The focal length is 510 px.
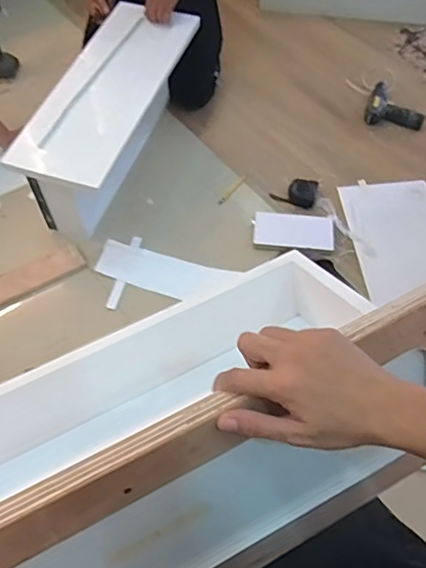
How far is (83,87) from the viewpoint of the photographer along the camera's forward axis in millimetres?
1376

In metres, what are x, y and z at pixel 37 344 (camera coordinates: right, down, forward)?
(-0.449, 0.155, 1.294)

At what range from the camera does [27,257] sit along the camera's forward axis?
142.4 centimetres

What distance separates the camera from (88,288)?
1.369 m

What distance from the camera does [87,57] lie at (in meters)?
1.452

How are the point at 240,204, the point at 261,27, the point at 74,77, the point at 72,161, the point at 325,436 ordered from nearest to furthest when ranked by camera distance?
the point at 325,436 < the point at 72,161 < the point at 74,77 < the point at 240,204 < the point at 261,27

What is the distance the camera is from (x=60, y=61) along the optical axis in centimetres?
190.5

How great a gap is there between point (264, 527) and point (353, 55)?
201.6 cm

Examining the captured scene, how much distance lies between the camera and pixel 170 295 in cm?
134.7

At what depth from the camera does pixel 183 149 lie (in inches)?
62.20

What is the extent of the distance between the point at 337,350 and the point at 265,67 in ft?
5.467

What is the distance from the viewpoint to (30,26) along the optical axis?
2.044 m

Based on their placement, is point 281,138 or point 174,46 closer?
point 174,46

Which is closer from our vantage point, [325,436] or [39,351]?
[325,436]

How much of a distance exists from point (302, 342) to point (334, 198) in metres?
1.231

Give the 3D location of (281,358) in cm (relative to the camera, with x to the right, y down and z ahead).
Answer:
(5.2, 5.6, 38.1)

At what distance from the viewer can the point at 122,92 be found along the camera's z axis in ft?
4.541

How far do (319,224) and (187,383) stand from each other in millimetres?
825

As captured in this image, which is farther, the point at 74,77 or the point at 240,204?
the point at 240,204

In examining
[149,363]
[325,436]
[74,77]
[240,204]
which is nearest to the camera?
[325,436]

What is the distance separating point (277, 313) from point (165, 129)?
1105 mm

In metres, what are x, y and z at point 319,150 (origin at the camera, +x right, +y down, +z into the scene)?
(0.347, -0.435, 1.666)

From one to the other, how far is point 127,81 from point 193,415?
48.37 inches
